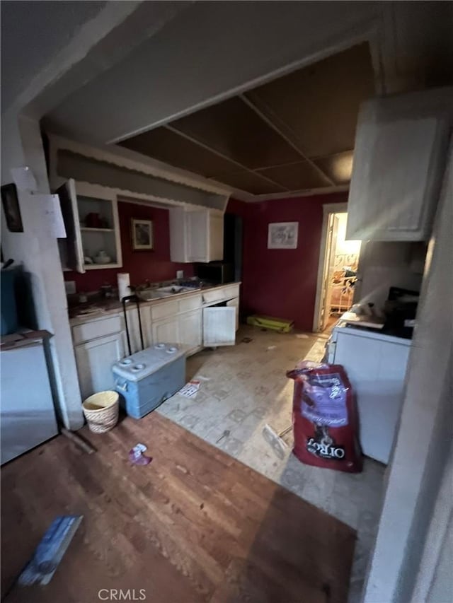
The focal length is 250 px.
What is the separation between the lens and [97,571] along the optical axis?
3.56 feet

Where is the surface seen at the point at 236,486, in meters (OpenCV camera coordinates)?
(0.06, 1.10, 1.47)

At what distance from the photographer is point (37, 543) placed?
3.88ft

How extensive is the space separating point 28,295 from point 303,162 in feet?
8.23

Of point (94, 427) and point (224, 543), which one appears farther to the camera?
point (94, 427)

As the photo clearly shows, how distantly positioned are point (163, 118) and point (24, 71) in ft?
2.17

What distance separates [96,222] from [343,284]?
179 inches

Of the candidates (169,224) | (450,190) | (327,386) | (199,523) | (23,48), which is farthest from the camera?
(169,224)

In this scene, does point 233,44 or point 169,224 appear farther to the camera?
point 169,224

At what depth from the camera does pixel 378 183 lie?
1366 millimetres

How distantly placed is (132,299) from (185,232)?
1.25 m

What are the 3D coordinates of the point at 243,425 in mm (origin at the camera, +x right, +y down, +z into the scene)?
(131, 979, 1946)

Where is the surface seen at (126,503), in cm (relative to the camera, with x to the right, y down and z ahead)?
(-55, 111, 136)

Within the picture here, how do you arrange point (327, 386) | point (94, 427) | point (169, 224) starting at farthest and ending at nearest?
point (169, 224) > point (94, 427) > point (327, 386)

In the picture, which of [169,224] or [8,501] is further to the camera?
[169,224]

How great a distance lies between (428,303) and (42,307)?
203cm

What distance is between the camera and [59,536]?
3.95ft

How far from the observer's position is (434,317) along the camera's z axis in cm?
54

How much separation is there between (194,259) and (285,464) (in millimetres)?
2470

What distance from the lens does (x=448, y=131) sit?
118 cm

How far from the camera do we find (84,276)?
241 centimetres

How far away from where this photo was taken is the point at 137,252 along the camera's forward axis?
2.88 m

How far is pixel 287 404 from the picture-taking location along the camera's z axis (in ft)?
7.23
